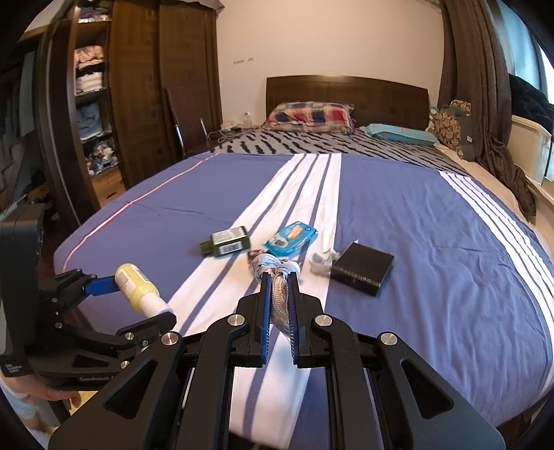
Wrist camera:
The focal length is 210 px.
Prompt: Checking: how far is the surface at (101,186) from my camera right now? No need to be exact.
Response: 41 inches

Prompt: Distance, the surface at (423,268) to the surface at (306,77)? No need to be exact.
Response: 74 inches

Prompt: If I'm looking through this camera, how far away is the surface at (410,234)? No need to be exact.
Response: 14 inches

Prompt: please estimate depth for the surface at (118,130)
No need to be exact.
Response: 40 inches

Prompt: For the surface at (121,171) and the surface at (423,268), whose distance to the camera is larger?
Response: the surface at (121,171)

